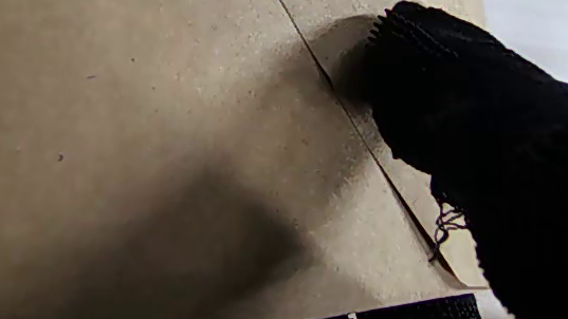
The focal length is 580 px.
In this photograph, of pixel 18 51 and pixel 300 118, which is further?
pixel 300 118

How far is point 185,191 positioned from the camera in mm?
88

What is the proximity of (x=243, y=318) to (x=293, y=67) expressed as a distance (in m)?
0.041

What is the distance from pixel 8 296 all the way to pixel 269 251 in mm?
38

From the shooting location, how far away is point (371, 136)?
4.19 inches

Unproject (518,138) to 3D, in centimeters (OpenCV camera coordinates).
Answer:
(2.8, -0.3, 6.9)

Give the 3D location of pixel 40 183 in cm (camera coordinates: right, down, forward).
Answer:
(-3.1, 0.3, 7.5)

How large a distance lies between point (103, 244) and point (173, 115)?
0.020 metres

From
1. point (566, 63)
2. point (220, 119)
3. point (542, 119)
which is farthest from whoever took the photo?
point (566, 63)

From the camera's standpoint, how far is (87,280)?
3.16 inches

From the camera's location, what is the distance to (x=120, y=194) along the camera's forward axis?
8.2 centimetres

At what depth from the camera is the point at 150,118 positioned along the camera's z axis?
0.083 metres

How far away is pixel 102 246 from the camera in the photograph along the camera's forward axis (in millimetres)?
81

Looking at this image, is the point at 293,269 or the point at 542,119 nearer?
the point at 542,119

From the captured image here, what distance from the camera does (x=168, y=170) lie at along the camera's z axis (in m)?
0.086

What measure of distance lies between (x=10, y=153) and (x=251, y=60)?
0.124 feet

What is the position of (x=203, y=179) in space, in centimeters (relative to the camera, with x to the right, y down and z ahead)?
(-1.2, 0.3, 8.9)

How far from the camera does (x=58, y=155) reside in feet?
0.251

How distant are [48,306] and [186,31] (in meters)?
0.042

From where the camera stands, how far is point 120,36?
0.080 m

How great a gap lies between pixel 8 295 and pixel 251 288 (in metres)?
0.035

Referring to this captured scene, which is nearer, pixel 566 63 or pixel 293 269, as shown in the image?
pixel 293 269

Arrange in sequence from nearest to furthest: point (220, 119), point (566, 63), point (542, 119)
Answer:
point (542, 119) → point (220, 119) → point (566, 63)
